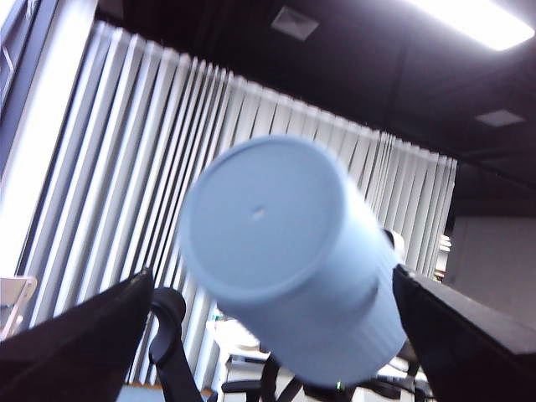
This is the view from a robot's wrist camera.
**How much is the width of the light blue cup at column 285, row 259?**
5.7 cm

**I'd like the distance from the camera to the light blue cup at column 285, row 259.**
11.3 cm

